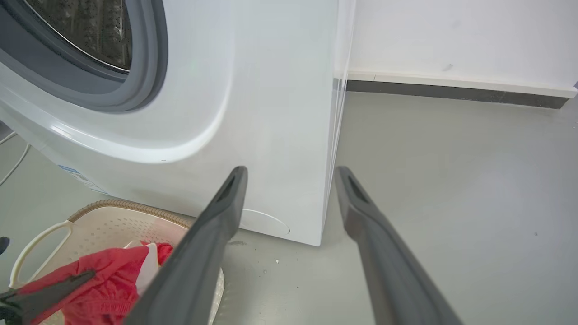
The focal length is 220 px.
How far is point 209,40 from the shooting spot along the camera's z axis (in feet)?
0.59

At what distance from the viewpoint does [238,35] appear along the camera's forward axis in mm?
152

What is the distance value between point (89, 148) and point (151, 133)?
147 millimetres

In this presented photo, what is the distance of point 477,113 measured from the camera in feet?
2.19

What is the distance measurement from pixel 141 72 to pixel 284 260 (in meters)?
0.40

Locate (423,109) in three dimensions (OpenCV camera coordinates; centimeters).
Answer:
(44.1, -16.7, 71.1)

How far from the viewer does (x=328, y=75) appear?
0.16 m

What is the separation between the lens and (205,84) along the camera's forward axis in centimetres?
21.8

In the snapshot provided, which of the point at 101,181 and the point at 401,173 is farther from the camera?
the point at 401,173

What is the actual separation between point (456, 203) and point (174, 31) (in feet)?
1.98

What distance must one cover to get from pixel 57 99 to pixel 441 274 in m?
0.71

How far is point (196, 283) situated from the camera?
61mm

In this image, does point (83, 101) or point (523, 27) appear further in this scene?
point (523, 27)

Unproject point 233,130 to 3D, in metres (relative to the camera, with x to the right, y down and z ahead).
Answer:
(-0.056, -0.031, 0.230)

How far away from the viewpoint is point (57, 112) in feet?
1.11

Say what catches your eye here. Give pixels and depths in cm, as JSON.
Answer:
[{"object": "basket", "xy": [136, 208], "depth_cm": 38.4}, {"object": "dark baseboard", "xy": [451, 91], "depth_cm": 70.2}, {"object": "washing machine", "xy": [271, 113], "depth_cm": 20.0}]

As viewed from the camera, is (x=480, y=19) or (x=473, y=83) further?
(x=473, y=83)

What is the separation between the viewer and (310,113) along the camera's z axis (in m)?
0.19
